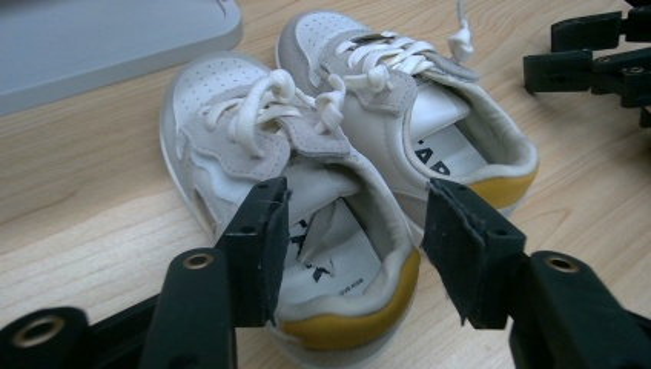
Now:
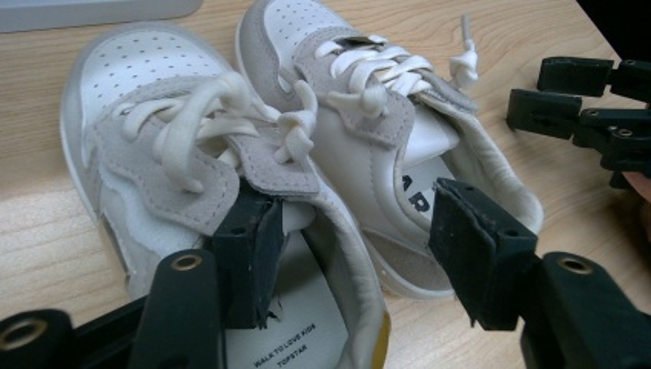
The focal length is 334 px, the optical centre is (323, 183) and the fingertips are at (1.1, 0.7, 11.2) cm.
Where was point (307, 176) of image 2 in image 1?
[340, 142]
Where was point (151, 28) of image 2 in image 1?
[219, 56]
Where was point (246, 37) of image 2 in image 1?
[283, 50]
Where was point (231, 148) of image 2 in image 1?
[282, 128]
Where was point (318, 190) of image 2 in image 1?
[349, 152]
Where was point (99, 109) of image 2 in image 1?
[187, 116]
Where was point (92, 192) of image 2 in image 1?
[185, 177]
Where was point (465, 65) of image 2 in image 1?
[460, 41]
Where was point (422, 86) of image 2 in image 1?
[426, 65]
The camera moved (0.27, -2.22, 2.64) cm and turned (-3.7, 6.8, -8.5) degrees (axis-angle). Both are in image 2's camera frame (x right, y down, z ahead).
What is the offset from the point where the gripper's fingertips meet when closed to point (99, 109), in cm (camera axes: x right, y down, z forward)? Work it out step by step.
Same point in image 1: (187, 116)
Lens distortion: small
With the camera's turn undone = (187, 116) rotated by (3.7, -6.8, 8.5) degrees = (150, 65)
Shift in x = 150 - 99 = 51 px
Pixels from centre = 150 - 323 = -173 px
Depth = (focal length * move right - pixels from centre * move ahead) / shift = (334 * 0.27 - (-173) * 2.64) / 51 = (90.18 - (-456.72)) / 51 = 546.9 / 51 = 10.7 cm
Right of the camera = (x - centre x) * depth / focal length = (99 - 323) * 10.7 / 334 = -7.2 cm
Down from the camera = (y - centre y) * depth / focal length = (109 - 183) * 10.7 / 334 = -2.4 cm
Offset = (right, down, depth) - fingertips = (-7.2, -2.4, 10.7) - (1.1, 0.7, 11.2) = (-8.3, -3.1, -0.5) cm
Is that point where the fingertips would close? no
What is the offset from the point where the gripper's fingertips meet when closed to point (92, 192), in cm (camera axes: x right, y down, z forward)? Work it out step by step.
Same point in image 1: (185, 177)
Lens distortion: small
With the camera's turn undone = (185, 177) rotated by (3.7, -6.8, 8.5) degrees = (139, 130)
Shift in y = 130 - 192 = -62 px
Pixels from centre = 130 - 183 = -53 px
Depth = (focal length * move down - pixels from centre * move ahead) / shift = (334 * (-2.22) - (-53) * 2.64) / (-62) = (-741.48 - (-139.92)) / (-62) = -601.56 / (-62) = 9.7 cm
Right of the camera = (x - centre x) * depth / focal length = (92 - 323) * 9.7 / 334 = -6.7 cm
Down from the camera = (y - centre y) * depth / focal length = (192 - 183) * 9.7 / 334 = 0.3 cm
Offset = (right, down, depth) - fingertips = (-6.7, 0.3, 9.7) - (1.1, 0.7, 11.2) = (-7.8, -0.4, -1.5) cm
Is that point where the fingertips would close? no
